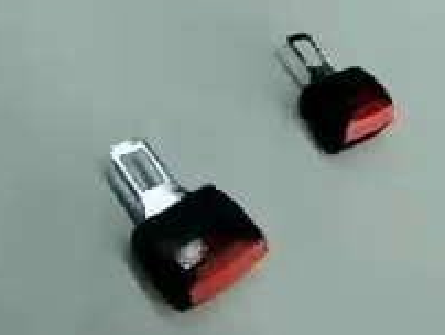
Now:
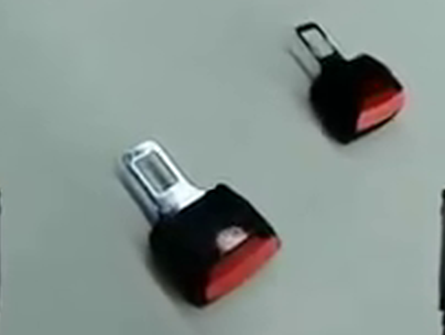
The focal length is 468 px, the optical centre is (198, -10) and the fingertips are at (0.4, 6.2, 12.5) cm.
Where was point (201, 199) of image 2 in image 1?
[187, 199]
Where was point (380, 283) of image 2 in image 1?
[366, 296]
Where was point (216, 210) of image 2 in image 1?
[204, 211]
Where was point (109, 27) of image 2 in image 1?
[99, 23]
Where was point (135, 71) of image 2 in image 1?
[124, 68]
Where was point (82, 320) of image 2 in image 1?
[55, 317]
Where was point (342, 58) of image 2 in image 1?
[332, 69]
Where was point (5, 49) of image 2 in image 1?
out of view
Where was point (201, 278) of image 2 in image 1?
[186, 280]
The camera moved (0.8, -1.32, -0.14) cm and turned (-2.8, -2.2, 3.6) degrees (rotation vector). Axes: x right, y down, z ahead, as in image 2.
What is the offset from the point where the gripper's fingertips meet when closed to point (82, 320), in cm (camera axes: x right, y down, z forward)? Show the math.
Same point in image 1: (55, 317)
Lens distortion: noticeable, but triangulation still works here
With the camera's turn undone = (55, 317) rotated by (2.8, 2.2, -3.6) degrees = (98, 288)
Disparity in y = 288 - 320 = -32 px
Pixels from centre = 288 - (-10) = 298 px
Depth = (focal length × move down - pixels from centre × move ahead) / disparity = (468 × (-1.32) - 298 × (-0.14)) / (-32) = (-617.76 - (-41.72)) / (-32) = -576.04 / (-32) = 18.0 cm
Right of the camera ≈ -5.6 cm
Down from the camera ≈ 16.0 cm
Offset = (right, down, depth) - fingertips = (-5.6, 16.0, 18.0) - (0.4, 6.2, 12.5) = (-6.0, 9.8, 5.5) cm
Between the fingers? no
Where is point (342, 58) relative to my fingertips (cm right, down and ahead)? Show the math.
Same point in image 1: (332, 69)
Lens distortion: small
With the camera's turn undone = (332, 69) rotated by (2.8, 2.2, -3.6) degrees = (355, 37)
Disparity in y = 37 - 58 = -21 px
Pixels from centre = 37 - (-10) = 47 px
Depth = (focal length × move down - pixels from centre × move ahead) / disparity = (468 × (-1.32) - 47 × (-0.14)) / (-21) = (-617.76 - (-6.58)) / (-21) = -611.18 / (-21) = 29.1 cm
Right of the camera ≈ 9.3 cm
Down from the camera ≈ 4.4 cm
Offset = (right, down, depth) - fingertips = (9.3, 4.4, 29.1) - (0.4, 6.2, 12.5) = (8.9, -1.8, 16.6) cm
Between the fingers? no
